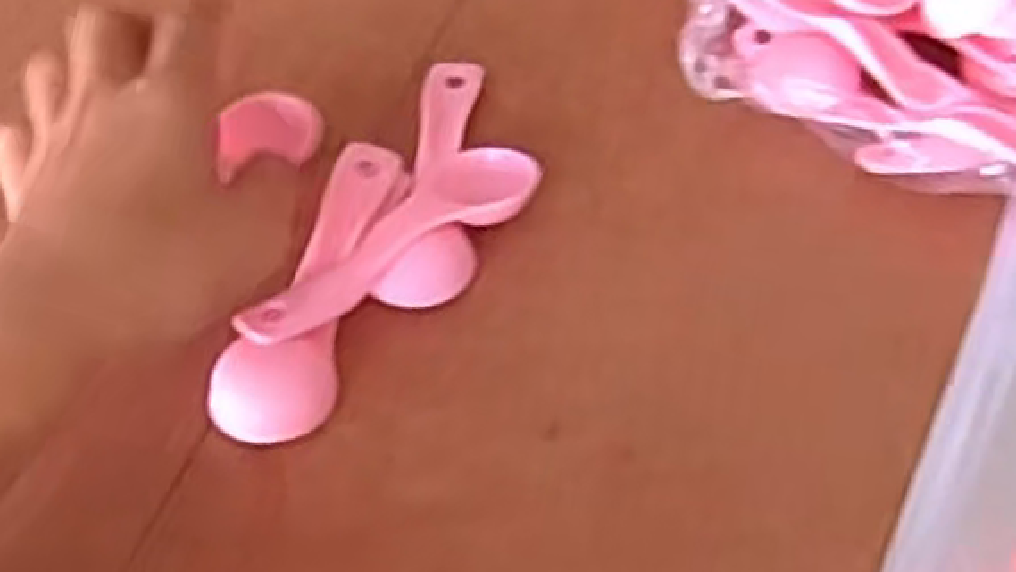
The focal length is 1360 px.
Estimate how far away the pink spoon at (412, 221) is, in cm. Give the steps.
Edges: (234, 328), (529, 155)
True size across the line of sight ≈ 11.2 cm
Size in the image = √((529 − 234)² + (328 − 155)²) = 342 px
Distance from the camera = focal length × true size ÷ size in the image = 1360 × 11.2 ÷ 342 = 44.5 cm
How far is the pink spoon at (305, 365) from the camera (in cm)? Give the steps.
Edges: (402, 158), (235, 441)
True size across the line of sight ≈ 10.7 cm
Size in the image = √((402 − 235)² + (441 − 158)²) = 329 px
Distance from the camera = focal length × true size ÷ size in the image = 1360 × 10.7 ÷ 329 = 44.2 cm
